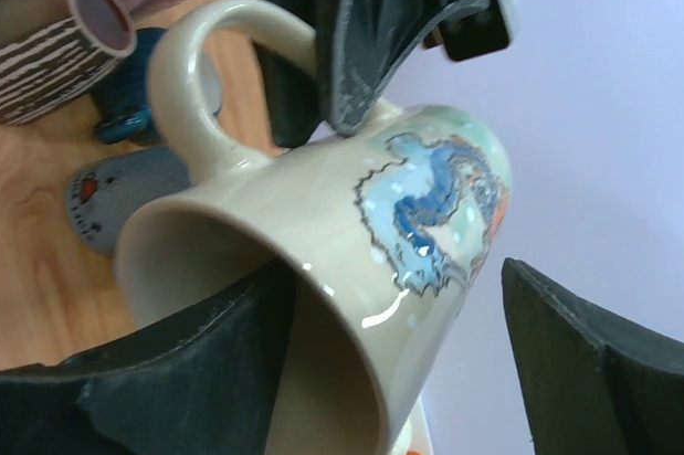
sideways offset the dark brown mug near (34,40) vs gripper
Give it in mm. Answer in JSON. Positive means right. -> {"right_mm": -181}
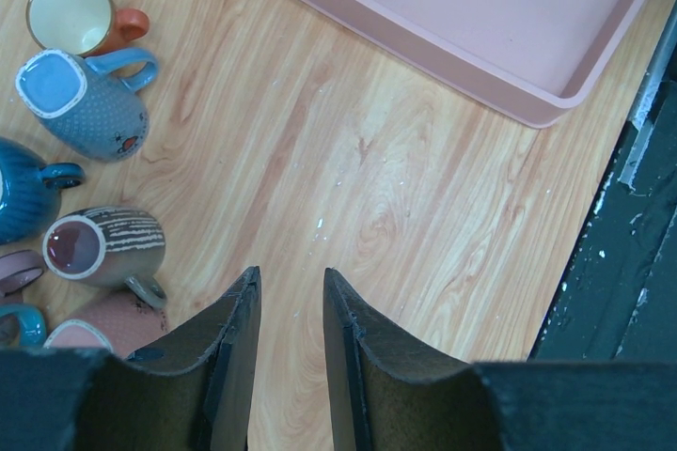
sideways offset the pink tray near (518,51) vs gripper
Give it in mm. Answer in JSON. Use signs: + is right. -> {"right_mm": 191}
